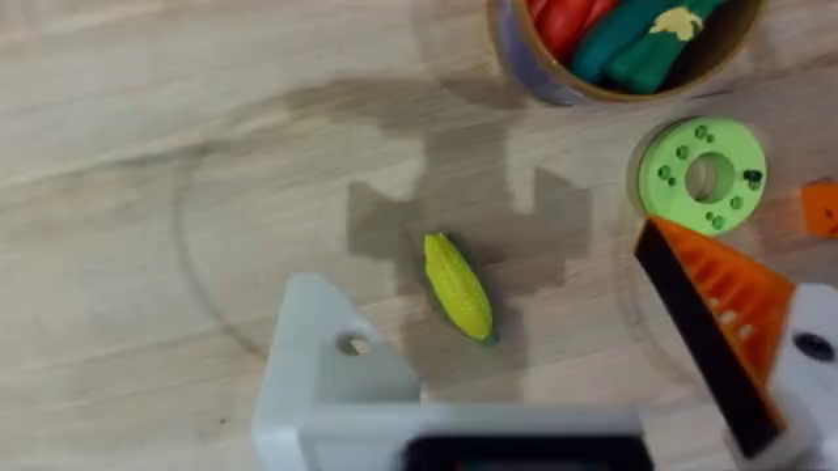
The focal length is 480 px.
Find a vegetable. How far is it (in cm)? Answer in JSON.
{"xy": [460, 284], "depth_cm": 34.6}
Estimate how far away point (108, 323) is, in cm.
36.1
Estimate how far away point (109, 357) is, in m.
0.36
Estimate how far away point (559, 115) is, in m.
0.37
